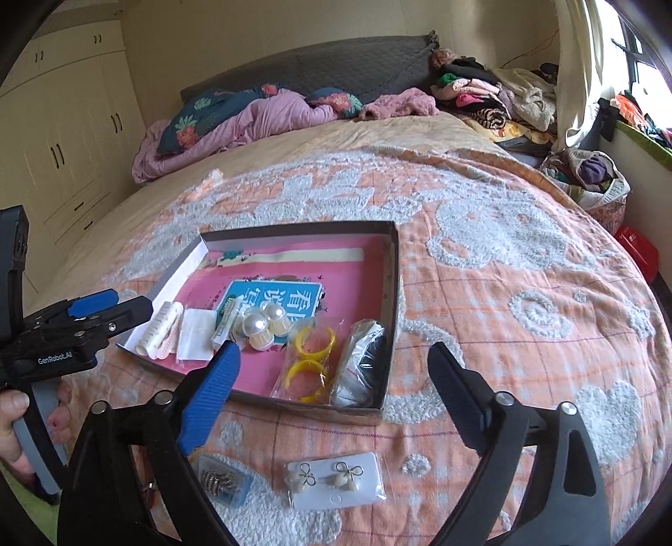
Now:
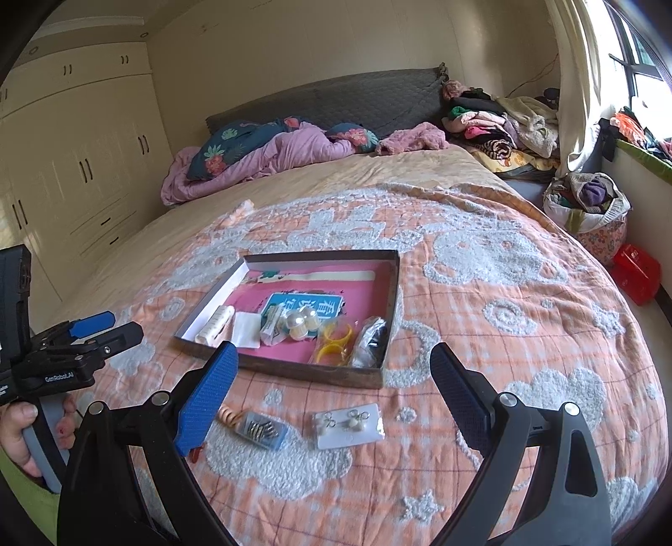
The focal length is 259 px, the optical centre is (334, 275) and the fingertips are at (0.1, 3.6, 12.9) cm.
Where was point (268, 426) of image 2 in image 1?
[225, 479]
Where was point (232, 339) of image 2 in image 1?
[178, 348]
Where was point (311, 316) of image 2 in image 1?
[277, 317]
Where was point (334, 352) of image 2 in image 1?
[310, 371]
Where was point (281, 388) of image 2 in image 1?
[241, 421]
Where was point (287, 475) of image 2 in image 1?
[259, 536]
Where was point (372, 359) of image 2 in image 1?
[366, 389]
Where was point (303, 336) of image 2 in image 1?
[267, 344]
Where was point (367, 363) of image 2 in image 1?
[359, 394]
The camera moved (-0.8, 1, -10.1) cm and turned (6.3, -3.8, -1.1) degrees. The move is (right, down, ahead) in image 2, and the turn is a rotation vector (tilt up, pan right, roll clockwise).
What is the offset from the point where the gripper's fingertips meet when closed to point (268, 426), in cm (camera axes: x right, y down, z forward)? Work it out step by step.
Match in image 1: (225, 479)
Lens distortion: too large to triangulate
Depth by eye ≈ 22.1 cm
Right of the camera ≈ -6.6 cm
Down from the camera ≈ 15.1 cm
From the fingertips = (right, down, depth) - fingertips = (-6.6, 15.1, 22.1) - (0.1, 3.6, 12.9) = (-6.7, 11.5, 9.2) cm
Is that point where the fingertips would close? no
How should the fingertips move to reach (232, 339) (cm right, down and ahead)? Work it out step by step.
Match in image 1: (178, 348)
Lens distortion: too large to triangulate
Depth by eye ≈ 32.3 cm
Right of the camera ≈ -13.8 cm
Down from the camera ≈ 8.6 cm
From the fingertips = (right, down, depth) - fingertips = (-13.8, 8.6, 32.3) - (0.1, 3.6, 12.9) = (-13.9, 5.0, 19.4) cm
Is that point where the fingertips would close? no
